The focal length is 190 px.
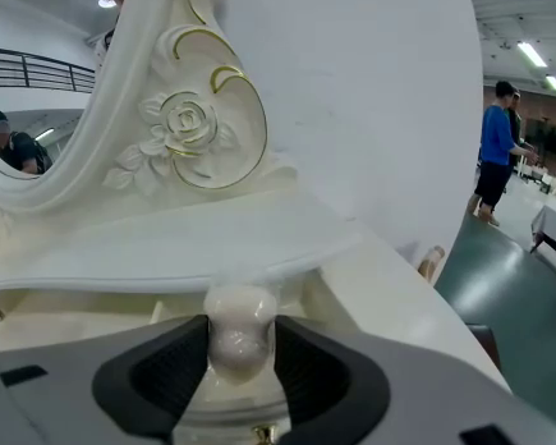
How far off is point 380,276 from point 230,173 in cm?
21.7

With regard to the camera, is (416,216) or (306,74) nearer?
(306,74)

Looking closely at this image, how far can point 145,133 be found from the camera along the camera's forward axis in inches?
6.61

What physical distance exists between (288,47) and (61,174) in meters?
0.323

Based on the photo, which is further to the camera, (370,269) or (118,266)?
(370,269)

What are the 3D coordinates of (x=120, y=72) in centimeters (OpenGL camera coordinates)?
(-14.8, 15.3, -12.0)

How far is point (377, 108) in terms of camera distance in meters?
0.243

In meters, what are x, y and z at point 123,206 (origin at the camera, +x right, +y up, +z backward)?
(-0.201, 0.021, -0.201)

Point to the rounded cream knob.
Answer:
(242, 351)

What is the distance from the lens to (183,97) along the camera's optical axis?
0.511 ft

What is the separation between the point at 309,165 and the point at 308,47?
15.2 centimetres

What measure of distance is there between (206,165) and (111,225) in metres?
0.162

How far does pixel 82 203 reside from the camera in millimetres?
178

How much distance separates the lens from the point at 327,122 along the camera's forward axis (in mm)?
240

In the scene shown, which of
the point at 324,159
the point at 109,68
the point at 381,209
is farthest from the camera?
the point at 381,209

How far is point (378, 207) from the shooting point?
0.334 metres

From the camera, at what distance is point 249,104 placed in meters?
0.179

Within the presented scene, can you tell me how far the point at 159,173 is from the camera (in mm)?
193

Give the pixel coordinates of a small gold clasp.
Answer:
[263, 443]
